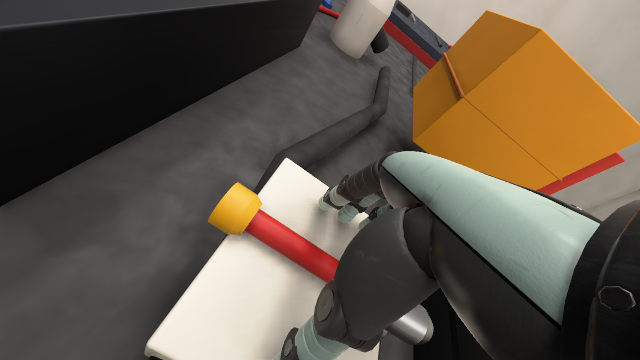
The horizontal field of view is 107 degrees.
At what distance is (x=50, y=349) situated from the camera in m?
0.139

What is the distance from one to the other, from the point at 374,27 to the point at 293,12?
378mm

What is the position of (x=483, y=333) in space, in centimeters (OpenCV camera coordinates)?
(3.4, 3.2, 5.0)

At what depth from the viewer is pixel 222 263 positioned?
0.469ft

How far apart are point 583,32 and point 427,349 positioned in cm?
311.2

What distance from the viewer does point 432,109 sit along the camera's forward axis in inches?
14.76

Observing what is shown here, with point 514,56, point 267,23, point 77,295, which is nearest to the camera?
point 77,295

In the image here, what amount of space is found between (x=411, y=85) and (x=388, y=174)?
3.186 feet

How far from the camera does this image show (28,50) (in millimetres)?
122

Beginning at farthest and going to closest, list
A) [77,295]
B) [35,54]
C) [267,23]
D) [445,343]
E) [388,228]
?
[267,23], [445,343], [77,295], [35,54], [388,228]

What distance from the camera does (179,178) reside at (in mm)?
237

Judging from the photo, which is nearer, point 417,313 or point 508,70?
point 417,313

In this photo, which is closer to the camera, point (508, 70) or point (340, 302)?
point (340, 302)

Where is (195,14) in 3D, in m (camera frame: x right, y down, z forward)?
(-0.109, -0.145, 0.209)

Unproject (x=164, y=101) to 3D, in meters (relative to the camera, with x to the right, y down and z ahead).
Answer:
(-0.161, -0.081, 0.246)

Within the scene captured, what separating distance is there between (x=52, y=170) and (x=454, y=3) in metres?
2.898

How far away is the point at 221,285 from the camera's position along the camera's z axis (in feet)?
0.447

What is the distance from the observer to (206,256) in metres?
0.210

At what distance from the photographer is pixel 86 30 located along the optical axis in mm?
140

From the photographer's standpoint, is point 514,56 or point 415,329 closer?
point 415,329

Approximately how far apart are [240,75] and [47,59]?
26.3cm

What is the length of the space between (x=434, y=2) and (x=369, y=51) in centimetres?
192.4

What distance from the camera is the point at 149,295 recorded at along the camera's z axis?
17.5 centimetres
